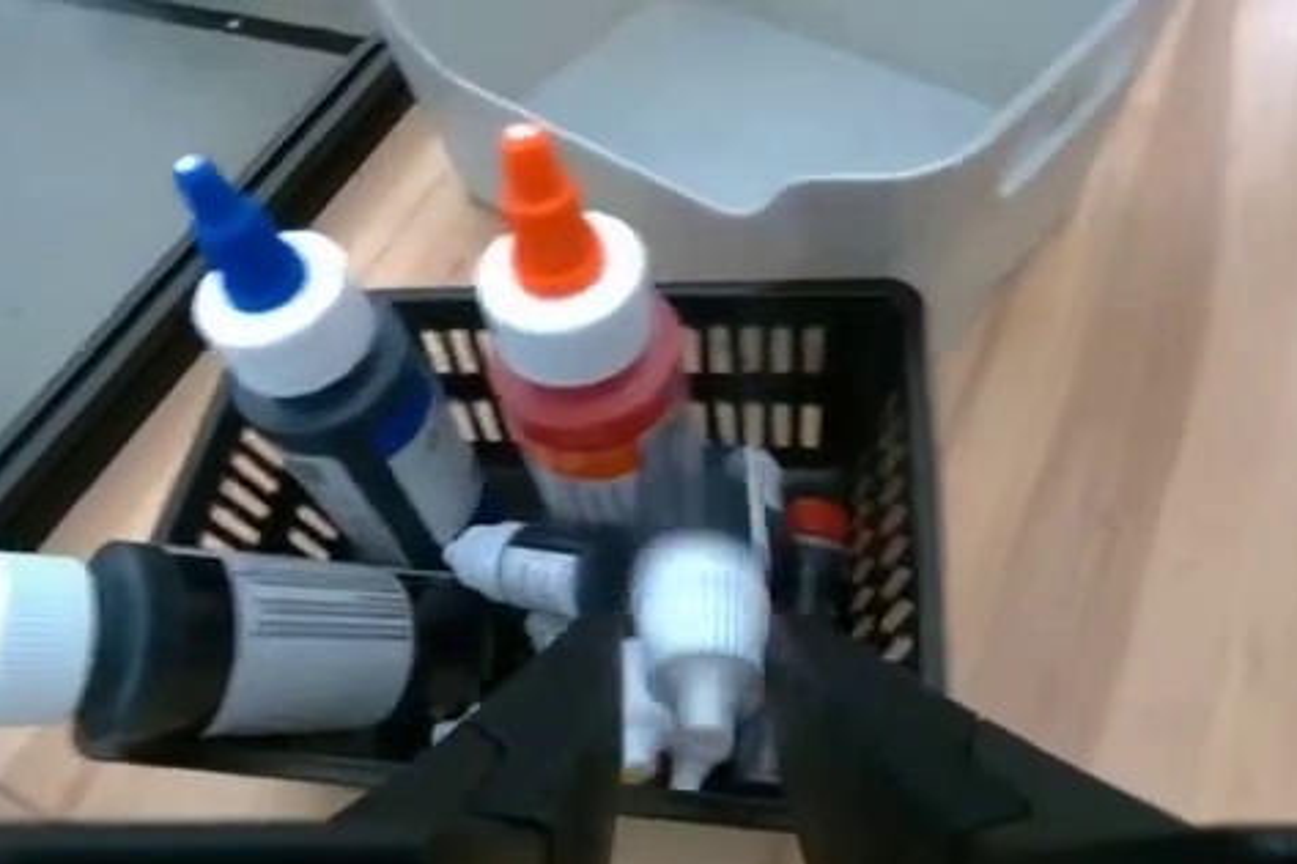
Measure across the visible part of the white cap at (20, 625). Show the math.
Actual size ≈ 2.6 cm
Opposite edges: (12, 723), (27, 556)
Size in pixels = √((27 - 12)² + (723 - 556)²) = 168 px
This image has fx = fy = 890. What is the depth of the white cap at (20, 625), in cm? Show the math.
Distance = focal length × actual size / size in pixels = 890 × 2.6 / 168 = 13.8 cm
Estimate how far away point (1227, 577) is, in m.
0.20
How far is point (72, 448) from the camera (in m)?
0.26
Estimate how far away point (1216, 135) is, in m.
0.26
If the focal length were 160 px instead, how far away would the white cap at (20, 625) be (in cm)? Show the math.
Distance = focal length × actual size / size in pixels = 160 × 2.6 / 168 = 2.5 cm
